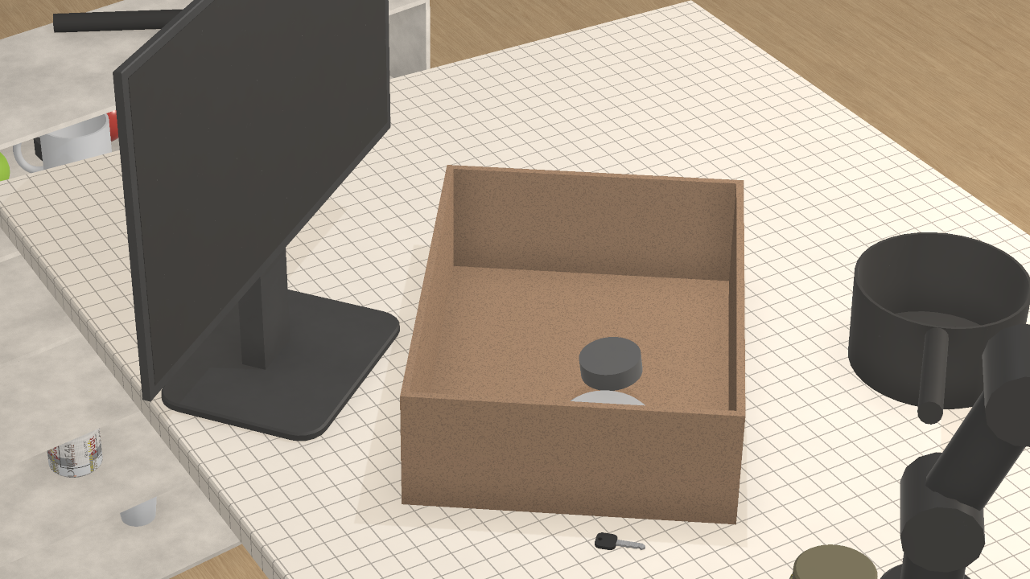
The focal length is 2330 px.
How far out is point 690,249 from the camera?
2.385 metres

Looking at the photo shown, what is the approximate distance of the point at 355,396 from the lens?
223.1 centimetres

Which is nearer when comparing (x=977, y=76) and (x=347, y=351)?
(x=347, y=351)

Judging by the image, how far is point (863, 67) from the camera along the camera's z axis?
15.036ft

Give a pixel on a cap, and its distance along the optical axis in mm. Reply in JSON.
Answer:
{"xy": [611, 363], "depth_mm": 2184}

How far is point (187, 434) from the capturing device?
2.176 metres

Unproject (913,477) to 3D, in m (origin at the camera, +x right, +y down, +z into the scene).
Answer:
(0.326, 0.154, 1.907)

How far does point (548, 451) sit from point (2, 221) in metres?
0.774

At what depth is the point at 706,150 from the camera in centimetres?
263.2

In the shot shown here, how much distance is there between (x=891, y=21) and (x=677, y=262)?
8.154 ft

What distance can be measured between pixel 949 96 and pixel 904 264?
7.335 ft

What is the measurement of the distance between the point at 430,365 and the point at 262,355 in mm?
163

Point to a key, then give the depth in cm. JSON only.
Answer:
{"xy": [612, 542], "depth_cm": 204.9}

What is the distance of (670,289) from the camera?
238.7 cm

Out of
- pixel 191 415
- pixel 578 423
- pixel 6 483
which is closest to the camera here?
pixel 578 423

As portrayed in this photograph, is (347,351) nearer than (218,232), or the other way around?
(218,232)

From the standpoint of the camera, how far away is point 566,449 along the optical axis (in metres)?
2.046

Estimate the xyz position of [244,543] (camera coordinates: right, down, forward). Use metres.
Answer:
(-0.242, 0.227, 2.082)

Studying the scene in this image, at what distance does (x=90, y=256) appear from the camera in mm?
2431
